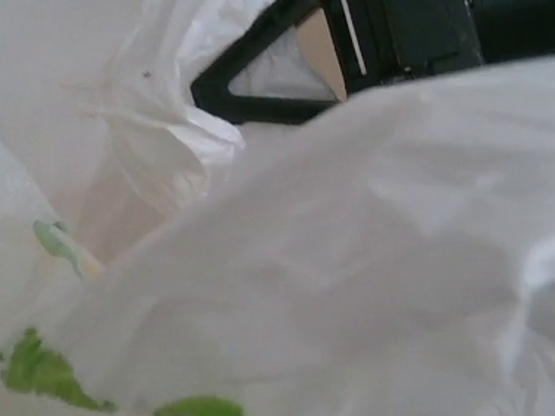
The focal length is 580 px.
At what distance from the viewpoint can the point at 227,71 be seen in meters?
0.222

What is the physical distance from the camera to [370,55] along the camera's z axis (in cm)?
17.5

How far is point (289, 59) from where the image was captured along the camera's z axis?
0.707 feet

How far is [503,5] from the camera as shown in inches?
6.85

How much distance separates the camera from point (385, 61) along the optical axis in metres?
0.172

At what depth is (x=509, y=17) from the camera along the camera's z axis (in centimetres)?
17.6

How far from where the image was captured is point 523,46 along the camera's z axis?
18.2 cm

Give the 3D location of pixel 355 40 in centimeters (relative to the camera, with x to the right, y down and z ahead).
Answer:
(2.4, -5.2, 18.2)

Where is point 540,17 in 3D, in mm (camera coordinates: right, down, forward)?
(78, -56, 177)

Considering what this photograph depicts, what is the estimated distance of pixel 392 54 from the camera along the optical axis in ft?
0.553

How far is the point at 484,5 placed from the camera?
17.3cm
